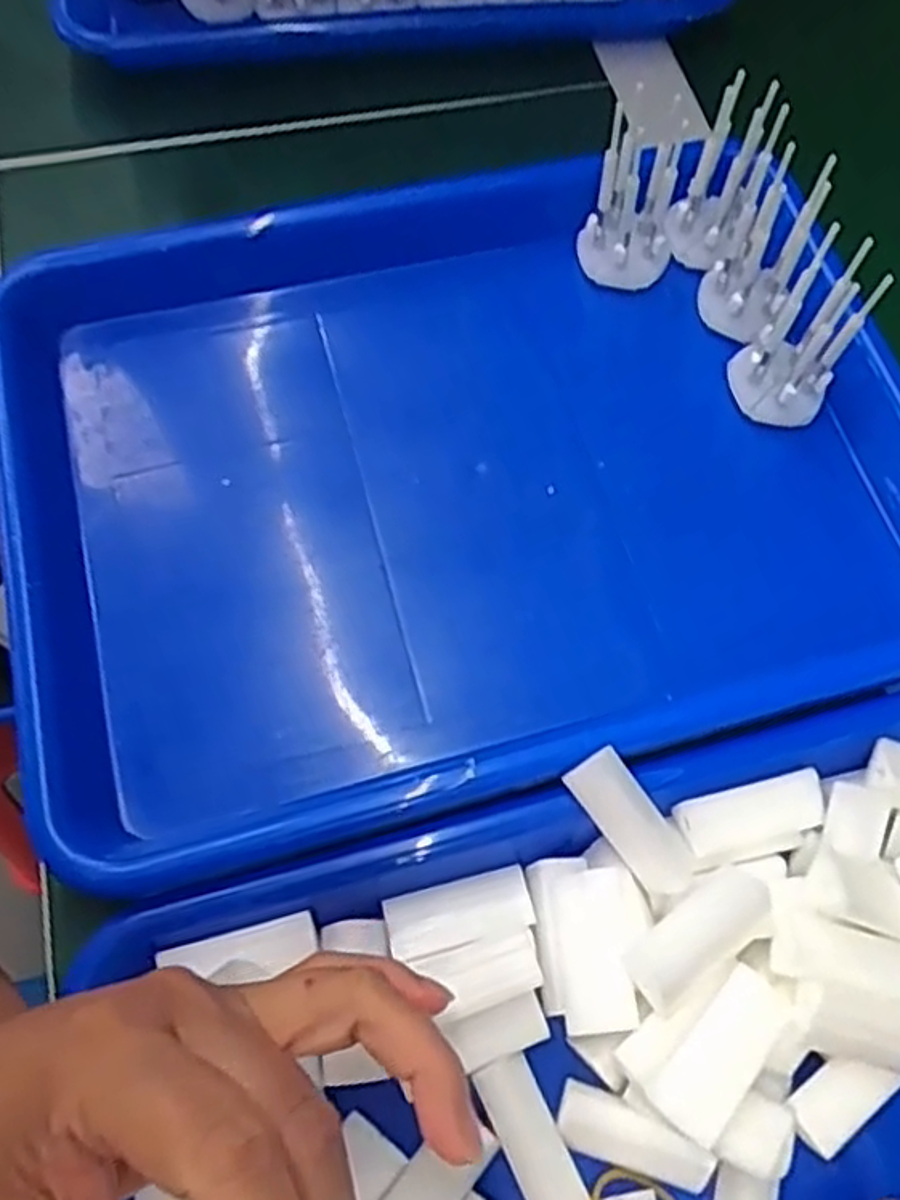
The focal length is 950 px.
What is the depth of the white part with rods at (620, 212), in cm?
38.9
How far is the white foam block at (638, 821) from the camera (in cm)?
29.7
